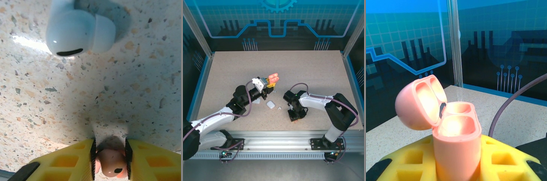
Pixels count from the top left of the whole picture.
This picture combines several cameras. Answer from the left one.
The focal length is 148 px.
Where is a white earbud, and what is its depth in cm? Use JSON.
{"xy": [80, 32], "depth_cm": 4.4}
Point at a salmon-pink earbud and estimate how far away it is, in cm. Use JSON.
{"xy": [112, 165], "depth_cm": 8.4}
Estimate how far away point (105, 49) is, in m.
0.051
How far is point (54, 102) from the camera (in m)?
0.076
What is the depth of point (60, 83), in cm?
6.9
